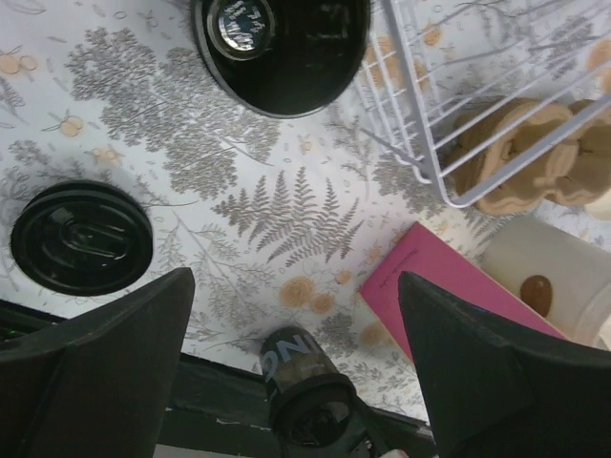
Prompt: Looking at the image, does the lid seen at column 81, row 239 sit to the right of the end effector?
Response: nope

